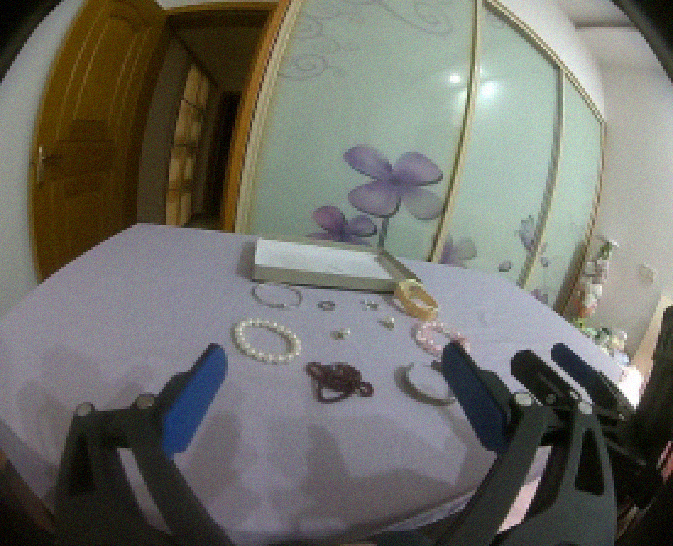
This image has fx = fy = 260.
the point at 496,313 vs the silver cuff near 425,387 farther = point at 496,313
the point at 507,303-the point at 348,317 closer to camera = point at 348,317
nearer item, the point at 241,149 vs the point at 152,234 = point at 152,234
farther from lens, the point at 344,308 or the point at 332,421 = point at 344,308
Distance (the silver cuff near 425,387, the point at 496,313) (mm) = 339
